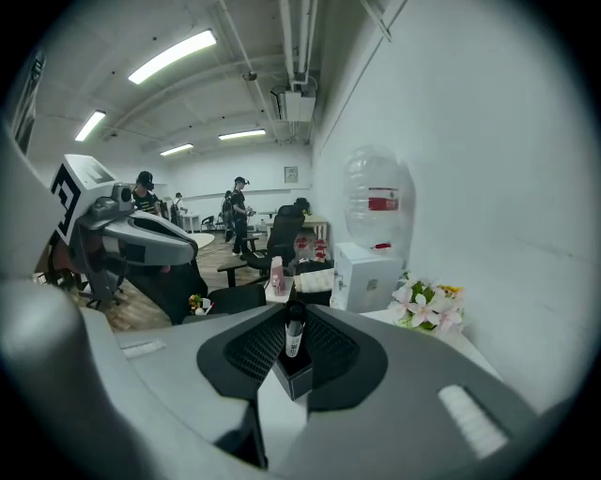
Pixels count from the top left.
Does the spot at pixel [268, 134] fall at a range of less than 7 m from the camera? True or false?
true
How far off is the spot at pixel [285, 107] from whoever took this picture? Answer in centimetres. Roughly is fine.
202 cm
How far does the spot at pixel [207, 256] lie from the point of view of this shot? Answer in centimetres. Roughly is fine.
279 cm
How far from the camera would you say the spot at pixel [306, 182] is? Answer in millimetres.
4409 mm
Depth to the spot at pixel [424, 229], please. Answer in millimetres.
482 mm
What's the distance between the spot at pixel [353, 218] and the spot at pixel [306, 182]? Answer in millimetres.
4103 mm
